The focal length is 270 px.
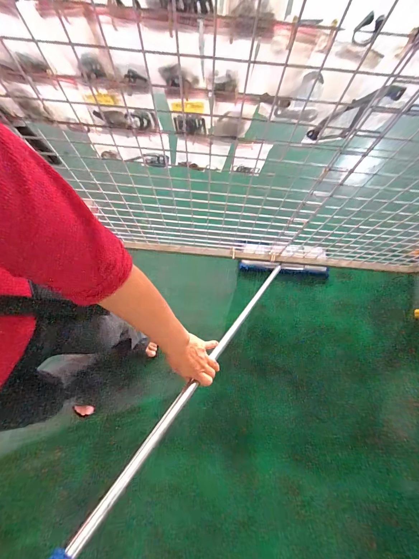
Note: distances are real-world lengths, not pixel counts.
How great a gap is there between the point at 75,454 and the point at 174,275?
1.164m

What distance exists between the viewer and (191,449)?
116.6cm

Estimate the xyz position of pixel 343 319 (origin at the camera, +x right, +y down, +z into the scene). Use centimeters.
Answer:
(62.5, 18.7, 126.5)

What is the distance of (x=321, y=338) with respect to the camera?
128.2 centimetres

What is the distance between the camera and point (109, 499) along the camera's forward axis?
33.8cm

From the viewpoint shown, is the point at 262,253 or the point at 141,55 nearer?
the point at 141,55

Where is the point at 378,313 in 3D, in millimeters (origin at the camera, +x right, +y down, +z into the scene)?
(771, 156, 1233)

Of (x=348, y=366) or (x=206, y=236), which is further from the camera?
(x=348, y=366)

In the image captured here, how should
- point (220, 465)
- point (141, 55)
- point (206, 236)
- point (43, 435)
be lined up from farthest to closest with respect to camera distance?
point (43, 435)
point (220, 465)
point (206, 236)
point (141, 55)

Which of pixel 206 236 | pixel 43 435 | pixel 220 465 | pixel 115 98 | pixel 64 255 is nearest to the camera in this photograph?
pixel 64 255

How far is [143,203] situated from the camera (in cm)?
80.3

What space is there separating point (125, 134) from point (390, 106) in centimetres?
46.1

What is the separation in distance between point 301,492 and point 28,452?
4.467ft

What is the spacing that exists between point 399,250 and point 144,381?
1.107 metres

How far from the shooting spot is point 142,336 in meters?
1.089

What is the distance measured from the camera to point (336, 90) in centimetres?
40.3

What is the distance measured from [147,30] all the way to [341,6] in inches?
9.17

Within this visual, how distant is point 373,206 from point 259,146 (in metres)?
0.357

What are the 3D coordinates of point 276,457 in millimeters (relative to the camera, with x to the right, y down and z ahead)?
(278, 744, 1131)

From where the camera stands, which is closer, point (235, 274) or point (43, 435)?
point (235, 274)

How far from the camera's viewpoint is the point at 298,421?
3.900 ft

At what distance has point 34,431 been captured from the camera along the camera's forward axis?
1.453 m

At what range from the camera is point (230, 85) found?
41.5 centimetres
